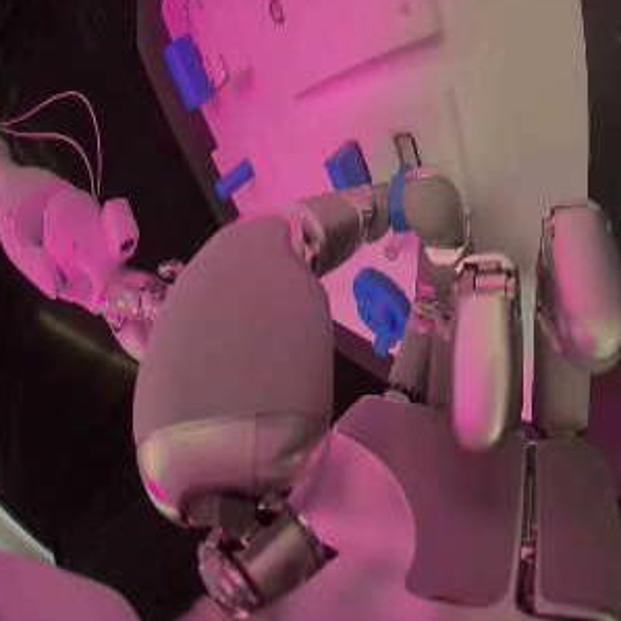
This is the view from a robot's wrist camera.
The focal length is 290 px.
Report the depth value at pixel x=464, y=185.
10.6cm
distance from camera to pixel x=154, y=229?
62.1cm
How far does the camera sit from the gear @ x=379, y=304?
22.0cm
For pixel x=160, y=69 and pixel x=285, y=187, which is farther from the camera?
pixel x=160, y=69
